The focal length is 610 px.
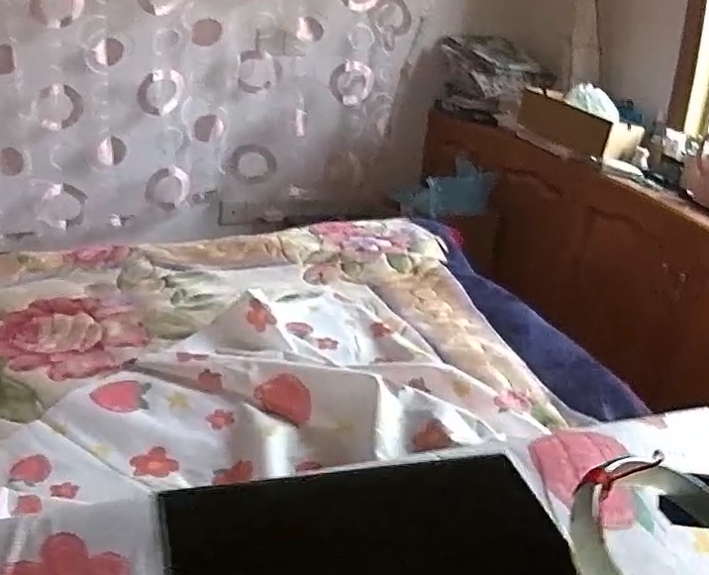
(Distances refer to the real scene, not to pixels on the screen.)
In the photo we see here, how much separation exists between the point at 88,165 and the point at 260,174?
0.56 meters

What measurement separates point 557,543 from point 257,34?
189.5 centimetres

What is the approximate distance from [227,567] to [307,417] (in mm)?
542

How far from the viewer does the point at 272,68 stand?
1.88m

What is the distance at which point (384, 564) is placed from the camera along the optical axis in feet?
0.66

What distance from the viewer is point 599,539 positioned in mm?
132

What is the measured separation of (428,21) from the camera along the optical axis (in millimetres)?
2029

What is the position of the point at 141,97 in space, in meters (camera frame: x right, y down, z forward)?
(-0.623, -0.616, 1.742)

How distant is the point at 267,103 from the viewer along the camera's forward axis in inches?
75.43

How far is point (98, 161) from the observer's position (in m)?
1.75

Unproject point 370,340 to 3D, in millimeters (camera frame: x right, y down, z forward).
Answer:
(26, 84, 964)

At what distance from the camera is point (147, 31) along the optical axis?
1.66m

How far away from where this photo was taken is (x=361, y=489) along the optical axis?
19.5cm

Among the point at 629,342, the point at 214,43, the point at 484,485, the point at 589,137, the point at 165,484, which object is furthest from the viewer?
the point at 214,43

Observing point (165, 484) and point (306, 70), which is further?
point (306, 70)

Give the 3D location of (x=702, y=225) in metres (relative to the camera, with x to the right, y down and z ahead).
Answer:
(0.821, -0.201, 1.292)

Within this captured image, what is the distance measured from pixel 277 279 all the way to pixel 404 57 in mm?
1249

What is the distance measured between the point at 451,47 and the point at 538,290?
0.94 meters

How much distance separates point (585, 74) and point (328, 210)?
103.3 centimetres

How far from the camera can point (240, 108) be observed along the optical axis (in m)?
1.89

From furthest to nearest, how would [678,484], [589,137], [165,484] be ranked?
[589,137]
[165,484]
[678,484]

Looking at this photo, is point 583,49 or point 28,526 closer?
point 28,526

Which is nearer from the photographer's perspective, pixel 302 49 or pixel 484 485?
pixel 484 485
